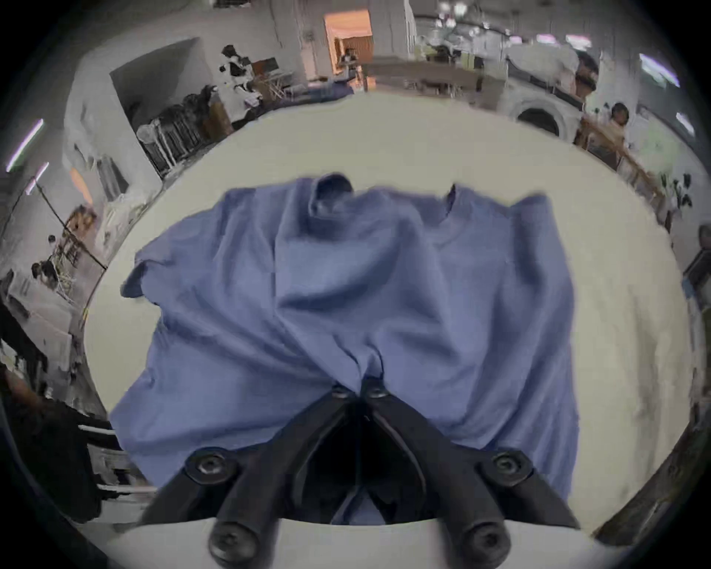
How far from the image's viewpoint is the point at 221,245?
7.77 inches

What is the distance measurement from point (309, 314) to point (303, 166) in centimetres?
20.9

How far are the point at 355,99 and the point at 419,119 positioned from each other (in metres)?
0.341

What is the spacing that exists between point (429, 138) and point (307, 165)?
0.209 metres

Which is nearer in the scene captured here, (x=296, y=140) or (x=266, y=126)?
(x=296, y=140)

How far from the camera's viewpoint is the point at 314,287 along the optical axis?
15.0 centimetres

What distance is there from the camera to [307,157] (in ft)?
0.868

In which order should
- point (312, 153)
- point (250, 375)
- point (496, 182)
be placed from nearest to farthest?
point (250, 375)
point (496, 182)
point (312, 153)

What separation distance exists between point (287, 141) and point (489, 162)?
34.5cm

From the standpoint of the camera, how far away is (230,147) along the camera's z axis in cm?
36.0

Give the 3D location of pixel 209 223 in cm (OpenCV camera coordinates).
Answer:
(-18.5, -7.8, 21.9)

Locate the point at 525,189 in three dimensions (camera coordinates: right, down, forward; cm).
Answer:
(23.2, -13.1, 20.7)

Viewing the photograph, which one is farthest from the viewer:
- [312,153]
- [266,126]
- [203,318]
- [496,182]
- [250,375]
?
[266,126]

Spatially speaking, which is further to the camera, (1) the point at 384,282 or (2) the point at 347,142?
(2) the point at 347,142

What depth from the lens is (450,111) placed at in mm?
425

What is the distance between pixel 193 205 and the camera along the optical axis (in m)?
0.241

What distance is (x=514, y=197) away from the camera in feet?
0.645

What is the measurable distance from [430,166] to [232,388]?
12.44 inches

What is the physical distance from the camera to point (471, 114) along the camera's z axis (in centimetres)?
43.0

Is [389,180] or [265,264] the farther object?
[389,180]

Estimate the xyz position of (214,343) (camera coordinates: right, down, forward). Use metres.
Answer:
(-0.124, 0.051, 0.155)

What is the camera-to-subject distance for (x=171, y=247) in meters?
0.214

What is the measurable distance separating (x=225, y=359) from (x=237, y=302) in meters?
0.051
